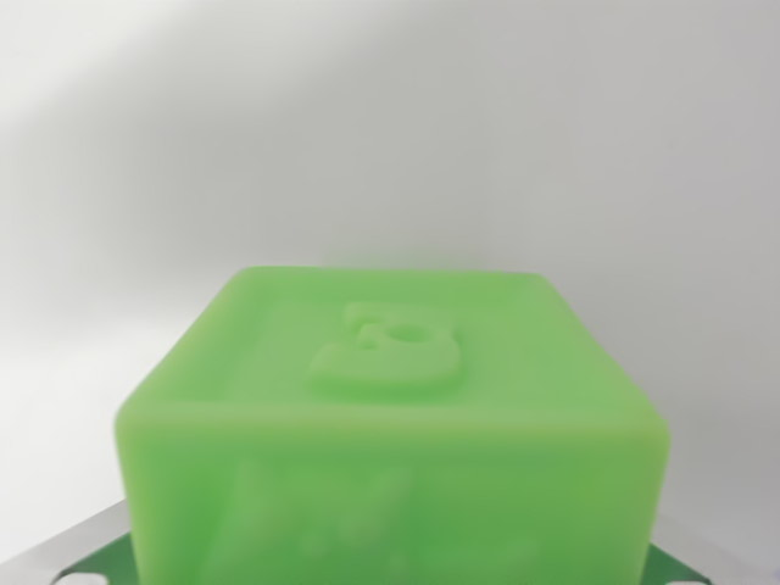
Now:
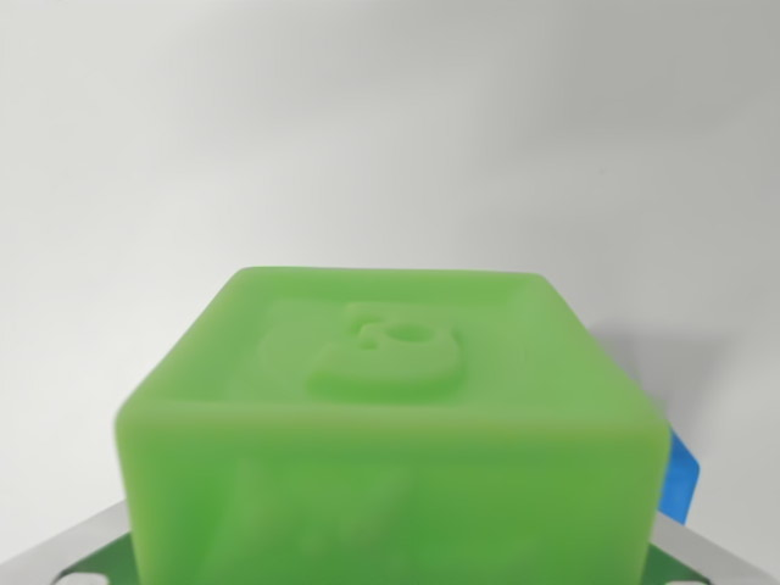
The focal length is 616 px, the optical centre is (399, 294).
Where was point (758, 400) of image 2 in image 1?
out of view
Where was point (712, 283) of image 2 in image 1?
out of view
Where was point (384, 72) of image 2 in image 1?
[475, 161]
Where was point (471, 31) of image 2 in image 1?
[637, 95]
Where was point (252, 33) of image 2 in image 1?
[242, 84]
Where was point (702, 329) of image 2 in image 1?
out of view
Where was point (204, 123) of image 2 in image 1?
[150, 235]
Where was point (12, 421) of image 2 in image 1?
out of view
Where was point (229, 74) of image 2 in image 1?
[198, 154]
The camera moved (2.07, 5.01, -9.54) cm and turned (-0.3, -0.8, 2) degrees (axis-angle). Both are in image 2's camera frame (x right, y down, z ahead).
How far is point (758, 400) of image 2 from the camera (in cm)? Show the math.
Same point in image 1: out of view, so can't triangulate
Estimated depth ≈ 25.2 cm
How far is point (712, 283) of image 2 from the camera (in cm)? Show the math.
Same point in image 1: out of view, so can't triangulate
Estimated depth ≈ 23.8 cm
